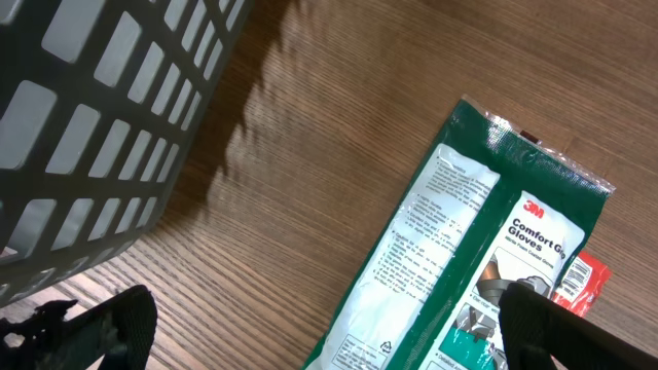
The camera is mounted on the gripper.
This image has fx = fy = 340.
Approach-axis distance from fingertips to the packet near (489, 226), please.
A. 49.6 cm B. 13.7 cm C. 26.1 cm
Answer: B.
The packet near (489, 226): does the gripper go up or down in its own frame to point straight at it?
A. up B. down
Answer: B.
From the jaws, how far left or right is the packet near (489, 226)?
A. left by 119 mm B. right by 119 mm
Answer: B.
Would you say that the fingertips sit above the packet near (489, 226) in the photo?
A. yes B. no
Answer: B.
